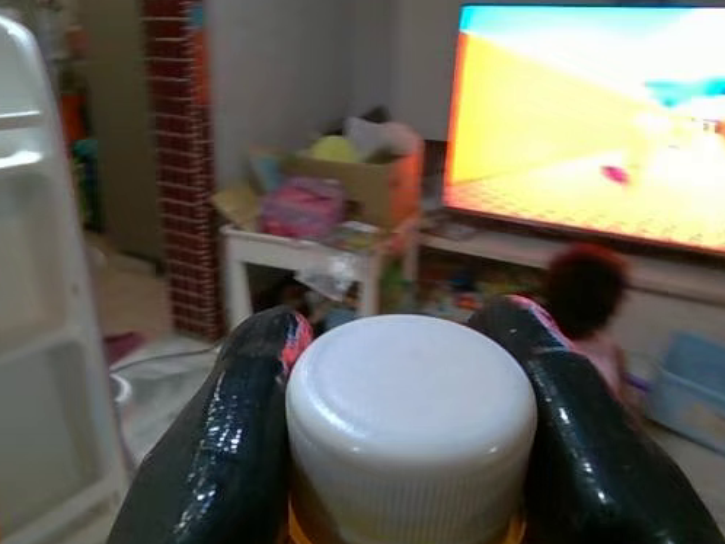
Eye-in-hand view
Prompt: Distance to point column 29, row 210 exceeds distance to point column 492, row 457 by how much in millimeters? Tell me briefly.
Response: Approximately 582mm.

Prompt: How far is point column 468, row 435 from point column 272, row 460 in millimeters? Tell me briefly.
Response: It's about 21mm.

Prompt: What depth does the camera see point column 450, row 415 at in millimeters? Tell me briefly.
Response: That's 63mm.

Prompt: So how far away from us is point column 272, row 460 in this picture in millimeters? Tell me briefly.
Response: Estimated at 63mm.

